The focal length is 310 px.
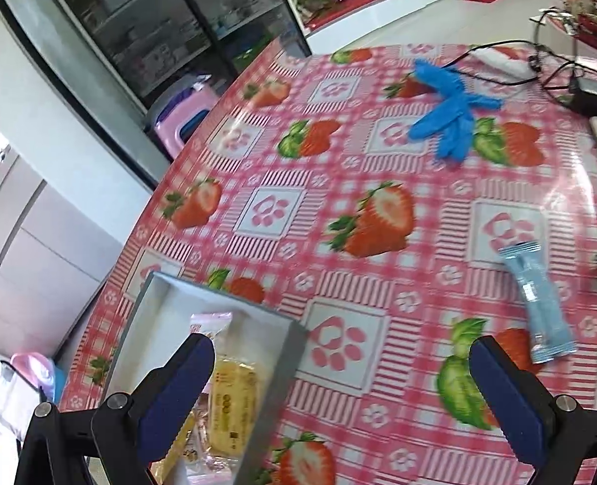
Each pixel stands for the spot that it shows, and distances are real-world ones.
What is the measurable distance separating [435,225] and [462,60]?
31.2cm

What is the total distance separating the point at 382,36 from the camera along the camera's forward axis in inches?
62.67

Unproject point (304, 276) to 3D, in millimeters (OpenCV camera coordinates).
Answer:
(6, 31, 281)

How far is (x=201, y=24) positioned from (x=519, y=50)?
1.39 m

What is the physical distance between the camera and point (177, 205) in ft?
1.30

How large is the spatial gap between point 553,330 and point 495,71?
368 millimetres

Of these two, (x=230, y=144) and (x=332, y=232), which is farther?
(x=230, y=144)

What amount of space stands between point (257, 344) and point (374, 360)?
0.342 ft

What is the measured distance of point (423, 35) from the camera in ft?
4.84

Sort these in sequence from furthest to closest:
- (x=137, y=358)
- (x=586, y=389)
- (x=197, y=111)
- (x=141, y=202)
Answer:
(x=141, y=202) > (x=197, y=111) > (x=137, y=358) > (x=586, y=389)

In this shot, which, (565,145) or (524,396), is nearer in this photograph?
(524,396)

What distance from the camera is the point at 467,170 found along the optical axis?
264 millimetres

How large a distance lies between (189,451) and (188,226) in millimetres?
275

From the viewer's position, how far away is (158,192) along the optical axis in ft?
1.23

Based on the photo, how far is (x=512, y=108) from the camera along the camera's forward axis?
27.9 centimetres

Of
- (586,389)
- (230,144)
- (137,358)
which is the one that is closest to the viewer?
(586,389)

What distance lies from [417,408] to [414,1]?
7.964 feet

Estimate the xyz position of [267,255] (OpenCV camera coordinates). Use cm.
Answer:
(-3.1, 1.4, 31.3)

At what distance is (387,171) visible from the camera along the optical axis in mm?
303

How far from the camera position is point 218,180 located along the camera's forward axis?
420 mm

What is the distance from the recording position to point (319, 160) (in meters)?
0.36

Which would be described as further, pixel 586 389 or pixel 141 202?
pixel 141 202

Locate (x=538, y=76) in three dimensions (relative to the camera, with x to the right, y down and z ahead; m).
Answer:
(0.317, -0.234, 0.277)
